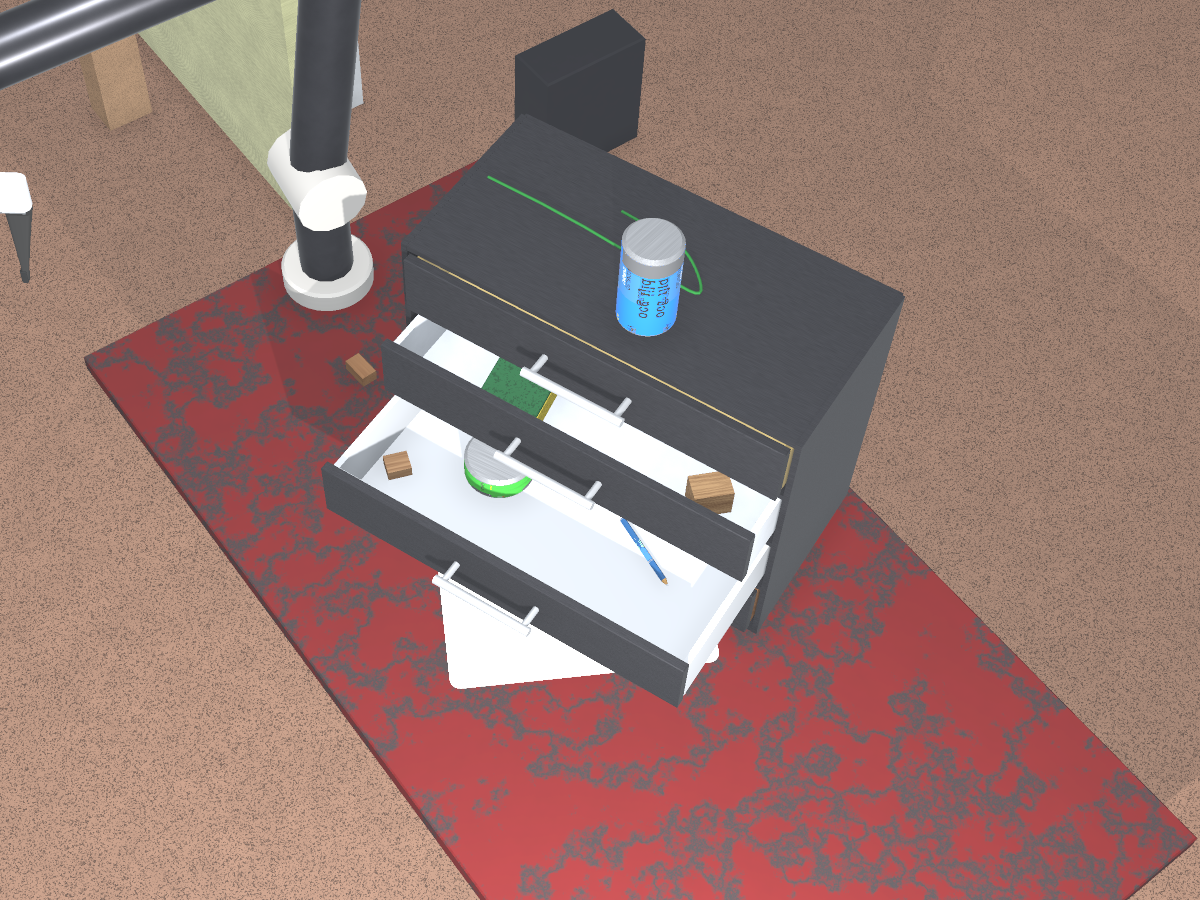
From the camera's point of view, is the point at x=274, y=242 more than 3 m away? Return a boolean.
True
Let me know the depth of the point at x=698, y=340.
~1.87 m
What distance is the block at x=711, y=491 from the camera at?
~1.94 m
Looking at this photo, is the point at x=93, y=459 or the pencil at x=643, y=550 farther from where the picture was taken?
The point at x=93, y=459
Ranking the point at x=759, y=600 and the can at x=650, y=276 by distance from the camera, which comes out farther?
The point at x=759, y=600
